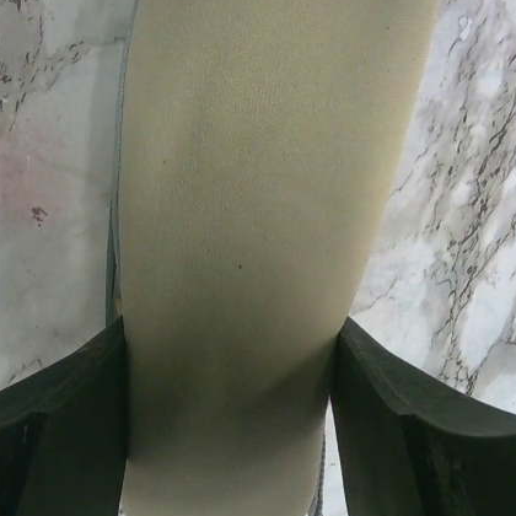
* **the beige fabric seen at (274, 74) left/right of gripper:** Right.
* **the beige fabric approach depth from the jaw tips:** 1.3 cm.
